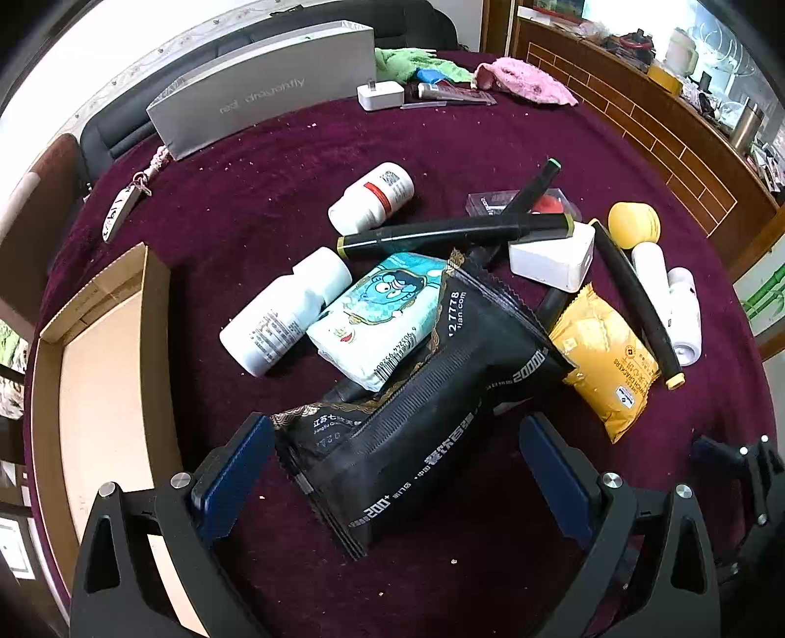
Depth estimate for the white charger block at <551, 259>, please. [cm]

roughly 15.1 centimeters

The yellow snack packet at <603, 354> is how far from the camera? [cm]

roughly 13.5 centimeters

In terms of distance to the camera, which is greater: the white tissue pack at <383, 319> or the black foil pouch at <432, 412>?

the white tissue pack

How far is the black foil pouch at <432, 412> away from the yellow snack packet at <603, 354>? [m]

roughly 0.105 meters

